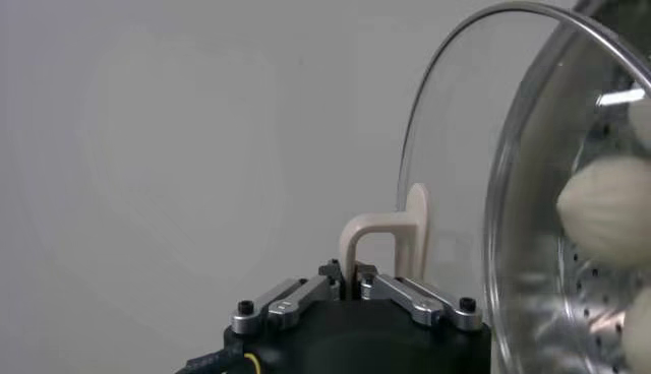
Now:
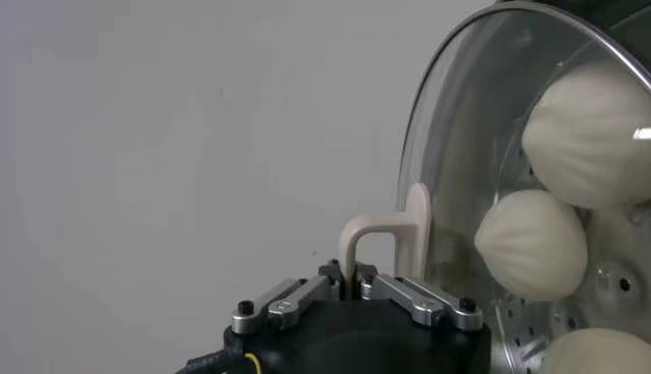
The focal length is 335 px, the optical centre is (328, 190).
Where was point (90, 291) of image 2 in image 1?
[160, 239]
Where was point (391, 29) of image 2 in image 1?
[468, 19]
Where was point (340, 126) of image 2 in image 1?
[409, 107]
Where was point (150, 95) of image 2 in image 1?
[235, 64]
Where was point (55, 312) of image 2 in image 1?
[129, 255]
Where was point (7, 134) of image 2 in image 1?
[109, 91]
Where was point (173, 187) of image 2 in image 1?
[246, 151]
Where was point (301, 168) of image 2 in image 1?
[368, 144]
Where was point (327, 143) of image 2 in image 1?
[394, 123]
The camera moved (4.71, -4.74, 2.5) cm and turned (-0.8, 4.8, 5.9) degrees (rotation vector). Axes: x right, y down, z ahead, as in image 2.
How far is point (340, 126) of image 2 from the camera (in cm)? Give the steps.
Same point in image 1: (409, 107)
Lens distortion: small
Without the rotation = (409, 107) rotated by (0.8, -4.8, -5.9) degrees = (371, 97)
Disparity in x = 371 − 340 = 31 px
Pixels from centre = 371 − 328 = 43 px
Depth = (focal length × move right − pixels from centre × move ahead) / disparity = (335 × 4.71 − 43 × 2.5) / 31 = (1577.85 − 107.5) / 31 = 1470.35 / 31 = 47.4 cm
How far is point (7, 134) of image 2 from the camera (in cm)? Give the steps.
Same point in image 1: (109, 91)
Lens distortion: small
Without the rotation = (109, 91) rotated by (0.8, -4.8, -5.9) degrees = (55, 106)
Disparity in x = 55 − 7 = 48 px
Pixels from centre = 55 − 328 = -273 px
Depth = (focal length × move right − pixels from centre × move ahead) / disparity = (335 × 4.71 − (-273) × 2.5) / 48 = (1577.85 − (-682.5)) / 48 = 2260.35 / 48 = 47.1 cm
